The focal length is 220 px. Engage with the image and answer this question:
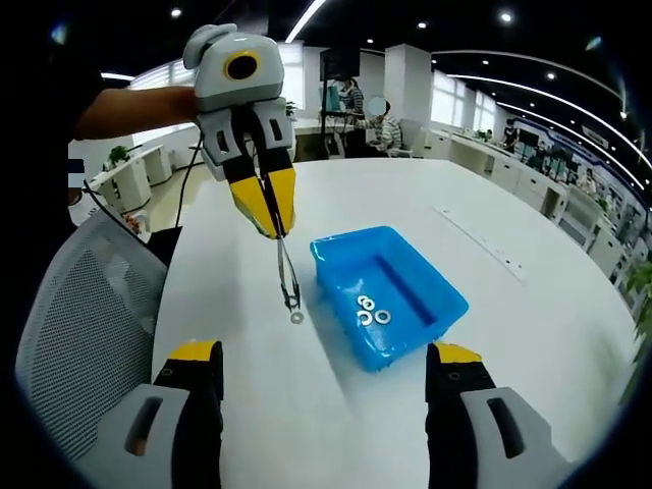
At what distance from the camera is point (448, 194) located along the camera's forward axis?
565 mm

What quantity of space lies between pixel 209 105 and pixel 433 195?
57.5cm

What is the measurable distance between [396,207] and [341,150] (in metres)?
2.009

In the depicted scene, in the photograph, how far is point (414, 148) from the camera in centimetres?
202.1

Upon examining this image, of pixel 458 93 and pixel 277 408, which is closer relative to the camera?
pixel 277 408

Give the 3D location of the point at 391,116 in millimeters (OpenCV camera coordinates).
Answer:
(655, -1354, 1835)

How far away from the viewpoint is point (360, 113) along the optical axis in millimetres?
1794

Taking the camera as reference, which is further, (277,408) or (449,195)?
(449,195)

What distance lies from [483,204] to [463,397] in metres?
0.675

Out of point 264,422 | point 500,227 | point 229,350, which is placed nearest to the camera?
point 264,422

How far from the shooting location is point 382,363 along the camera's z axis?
0.507 feet

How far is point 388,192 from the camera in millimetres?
540

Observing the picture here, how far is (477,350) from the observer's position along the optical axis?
190mm

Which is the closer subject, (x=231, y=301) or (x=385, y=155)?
(x=231, y=301)

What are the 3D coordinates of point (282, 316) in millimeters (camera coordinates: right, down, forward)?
(-53, 79, 241)

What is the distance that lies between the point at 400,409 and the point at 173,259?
400 millimetres

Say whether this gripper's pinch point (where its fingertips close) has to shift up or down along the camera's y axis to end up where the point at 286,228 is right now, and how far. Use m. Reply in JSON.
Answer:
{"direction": "up", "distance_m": 0.076}

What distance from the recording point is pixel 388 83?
3.167 metres

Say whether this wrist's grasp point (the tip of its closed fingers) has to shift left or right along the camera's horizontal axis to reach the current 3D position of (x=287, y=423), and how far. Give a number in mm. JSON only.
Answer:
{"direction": "left", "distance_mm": 39}

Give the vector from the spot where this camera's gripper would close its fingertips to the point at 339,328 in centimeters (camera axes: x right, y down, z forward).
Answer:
(1.0, 2.7, 10.4)

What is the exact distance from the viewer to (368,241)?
0.991 ft

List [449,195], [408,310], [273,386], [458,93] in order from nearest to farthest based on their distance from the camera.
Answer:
1. [273,386]
2. [408,310]
3. [449,195]
4. [458,93]

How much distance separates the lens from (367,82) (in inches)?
134.84

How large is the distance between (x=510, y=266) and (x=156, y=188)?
436.2 centimetres

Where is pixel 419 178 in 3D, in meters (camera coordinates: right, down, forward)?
(0.310, -0.238, 0.657)

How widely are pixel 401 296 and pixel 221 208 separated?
0.431m

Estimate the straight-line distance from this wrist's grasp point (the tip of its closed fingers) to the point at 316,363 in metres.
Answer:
0.088
